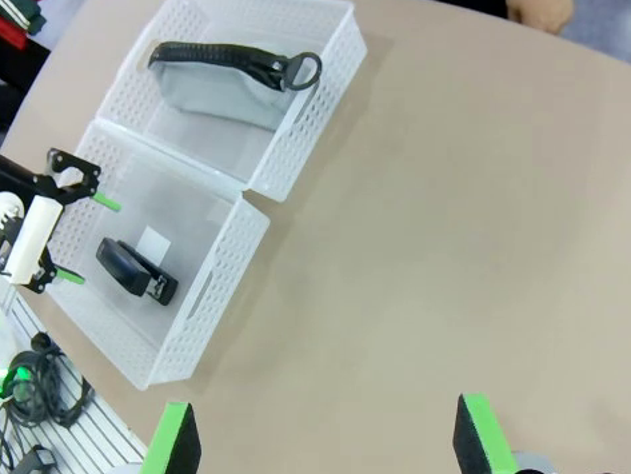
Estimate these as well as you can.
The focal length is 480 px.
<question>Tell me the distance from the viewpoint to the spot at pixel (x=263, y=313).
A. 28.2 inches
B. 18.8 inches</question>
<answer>B</answer>
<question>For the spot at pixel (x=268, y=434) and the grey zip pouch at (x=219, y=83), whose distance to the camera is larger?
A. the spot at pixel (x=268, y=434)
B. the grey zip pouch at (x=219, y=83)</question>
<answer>B</answer>
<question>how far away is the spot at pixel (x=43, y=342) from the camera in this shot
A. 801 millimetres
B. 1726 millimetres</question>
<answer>A</answer>
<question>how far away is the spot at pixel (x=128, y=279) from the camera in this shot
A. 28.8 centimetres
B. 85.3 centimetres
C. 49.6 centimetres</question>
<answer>C</answer>
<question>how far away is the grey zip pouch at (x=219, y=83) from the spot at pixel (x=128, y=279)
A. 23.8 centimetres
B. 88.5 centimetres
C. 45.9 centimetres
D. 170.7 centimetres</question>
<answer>A</answer>
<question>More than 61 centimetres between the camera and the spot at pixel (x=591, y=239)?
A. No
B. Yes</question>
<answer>A</answer>
